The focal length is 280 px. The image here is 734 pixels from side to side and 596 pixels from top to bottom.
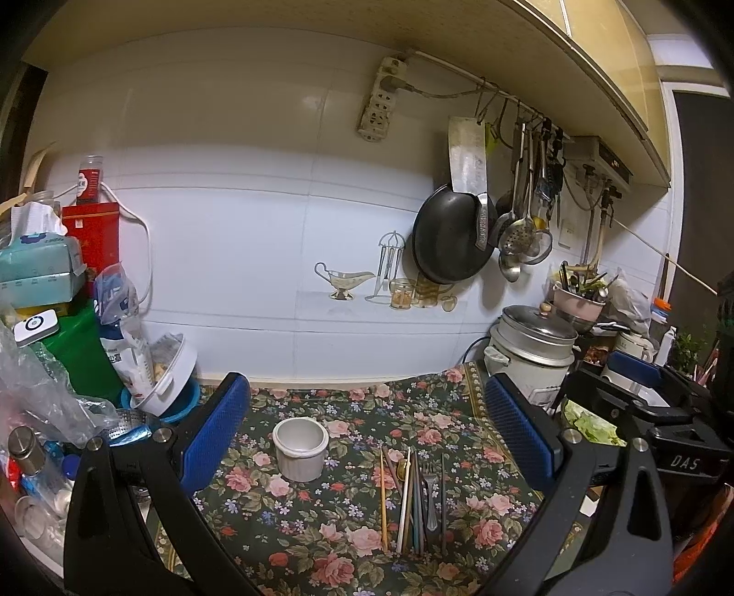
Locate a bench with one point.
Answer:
(320, 541)

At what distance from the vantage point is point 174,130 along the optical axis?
39.7 cm

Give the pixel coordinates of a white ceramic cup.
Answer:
[300,449]

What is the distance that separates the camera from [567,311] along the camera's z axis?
0.696 m

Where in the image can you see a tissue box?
[38,271]

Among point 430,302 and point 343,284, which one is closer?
point 343,284

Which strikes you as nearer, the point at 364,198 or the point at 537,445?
the point at 537,445

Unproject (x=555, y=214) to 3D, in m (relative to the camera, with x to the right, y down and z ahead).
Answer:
(0.593, -0.255, 0.722)

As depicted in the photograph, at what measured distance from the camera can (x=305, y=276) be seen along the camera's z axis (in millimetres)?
584

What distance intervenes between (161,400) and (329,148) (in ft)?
1.890

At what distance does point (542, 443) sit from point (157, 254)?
0.652 meters

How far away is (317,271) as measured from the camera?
58.8 centimetres

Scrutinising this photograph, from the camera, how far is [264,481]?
391 mm

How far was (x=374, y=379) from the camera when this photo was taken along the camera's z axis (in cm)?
71.6

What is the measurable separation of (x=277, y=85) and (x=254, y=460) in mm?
735

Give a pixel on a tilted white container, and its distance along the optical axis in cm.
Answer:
(167, 376), 38.0 cm

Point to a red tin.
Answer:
(93, 234)

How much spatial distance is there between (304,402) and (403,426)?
0.241m

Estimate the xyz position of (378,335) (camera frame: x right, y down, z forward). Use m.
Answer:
(0.027, 0.097, 0.682)

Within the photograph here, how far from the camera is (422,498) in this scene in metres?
0.403

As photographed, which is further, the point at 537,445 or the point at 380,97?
the point at 380,97

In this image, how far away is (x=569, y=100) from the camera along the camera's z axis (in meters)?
0.412
